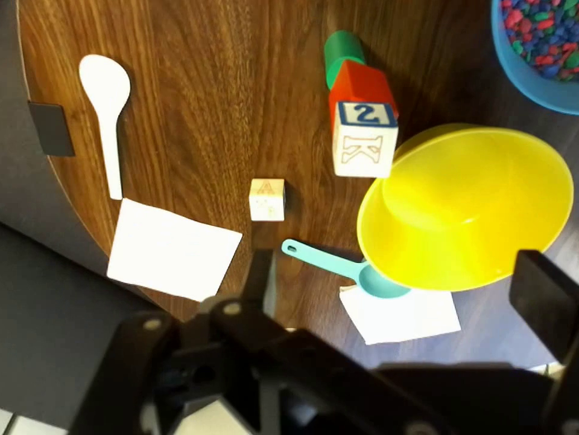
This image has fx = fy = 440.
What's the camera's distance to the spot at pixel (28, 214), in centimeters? It's roughly 126.9 cm from the lens.
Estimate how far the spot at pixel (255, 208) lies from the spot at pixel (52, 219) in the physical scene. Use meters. Estimated: 1.073 m.
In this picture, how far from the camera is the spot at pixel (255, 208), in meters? Maybe 0.409 m.
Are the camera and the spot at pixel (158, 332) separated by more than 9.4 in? No.
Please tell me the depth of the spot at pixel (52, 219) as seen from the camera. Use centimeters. 127.5 cm, roughly.
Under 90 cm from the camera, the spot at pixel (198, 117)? Yes.
